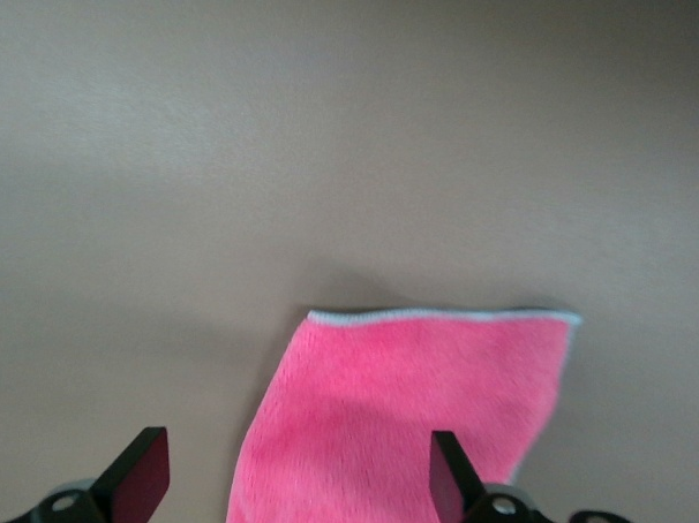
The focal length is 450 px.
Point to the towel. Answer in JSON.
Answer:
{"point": [411, 427]}
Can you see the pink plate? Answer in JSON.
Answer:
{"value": false}
